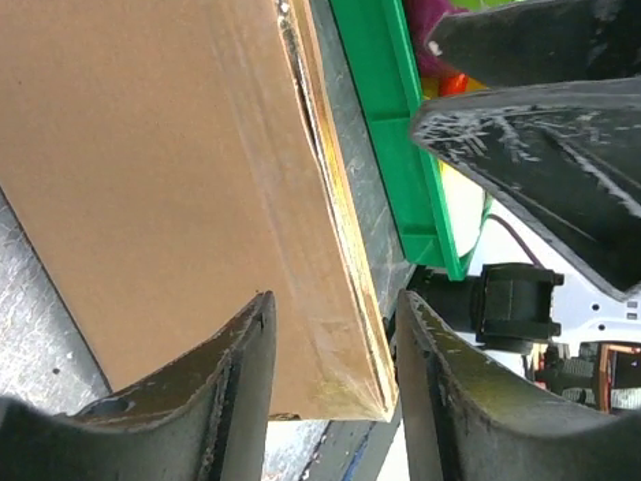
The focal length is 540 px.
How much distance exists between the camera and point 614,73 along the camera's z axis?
7.44 inches

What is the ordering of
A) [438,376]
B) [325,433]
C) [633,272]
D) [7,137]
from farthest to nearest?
[325,433]
[7,137]
[633,272]
[438,376]

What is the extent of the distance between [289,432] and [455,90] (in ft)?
0.989

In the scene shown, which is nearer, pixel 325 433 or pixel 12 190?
pixel 12 190

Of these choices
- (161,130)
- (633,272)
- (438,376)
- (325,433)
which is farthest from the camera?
(325,433)

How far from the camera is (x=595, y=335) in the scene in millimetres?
483

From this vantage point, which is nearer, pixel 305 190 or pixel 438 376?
pixel 438 376

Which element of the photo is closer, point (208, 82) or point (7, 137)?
point (208, 82)

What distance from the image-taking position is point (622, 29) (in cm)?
17.9

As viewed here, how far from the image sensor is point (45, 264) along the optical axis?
23.5 centimetres

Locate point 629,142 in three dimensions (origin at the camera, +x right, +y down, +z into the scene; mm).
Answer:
(83, -26, 139)

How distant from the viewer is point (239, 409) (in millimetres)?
88

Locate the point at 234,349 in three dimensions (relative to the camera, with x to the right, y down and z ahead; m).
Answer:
(-0.016, 0.020, 0.100)

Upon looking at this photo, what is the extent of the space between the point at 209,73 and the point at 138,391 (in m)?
0.114

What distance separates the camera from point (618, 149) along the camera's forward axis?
14.1 cm

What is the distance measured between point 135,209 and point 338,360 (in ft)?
0.318

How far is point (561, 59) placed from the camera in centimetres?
19.0

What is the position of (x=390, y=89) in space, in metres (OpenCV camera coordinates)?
(0.058, -0.125, 0.441)

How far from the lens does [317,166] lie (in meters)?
0.169

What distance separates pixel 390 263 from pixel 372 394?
1.073 feet

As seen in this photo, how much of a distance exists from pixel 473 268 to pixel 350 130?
0.683 ft

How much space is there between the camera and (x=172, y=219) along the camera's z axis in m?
0.202

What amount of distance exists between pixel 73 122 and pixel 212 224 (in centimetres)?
6.1
